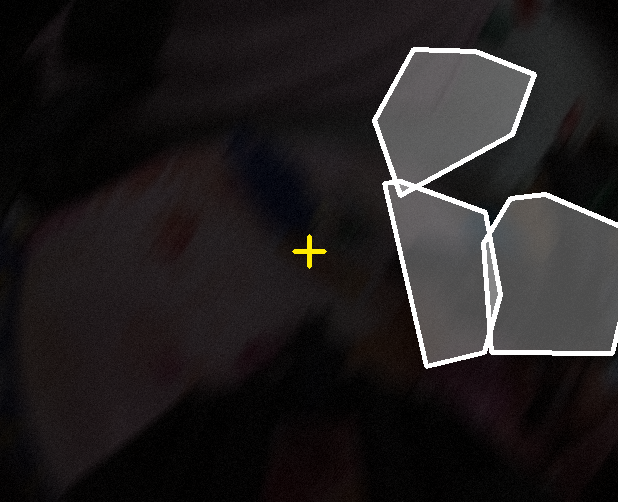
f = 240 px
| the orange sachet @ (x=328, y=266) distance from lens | 144 mm. |
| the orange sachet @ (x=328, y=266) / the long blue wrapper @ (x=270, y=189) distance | 63 mm. |
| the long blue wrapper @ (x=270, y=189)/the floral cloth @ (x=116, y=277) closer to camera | The floral cloth. |
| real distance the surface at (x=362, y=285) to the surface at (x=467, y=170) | 1839 mm. |
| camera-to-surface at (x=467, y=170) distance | 1404 mm. |
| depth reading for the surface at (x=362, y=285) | 144 mm. |
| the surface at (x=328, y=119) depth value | 916 mm. |
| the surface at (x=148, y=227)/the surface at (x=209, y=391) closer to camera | The surface at (x=209, y=391). |
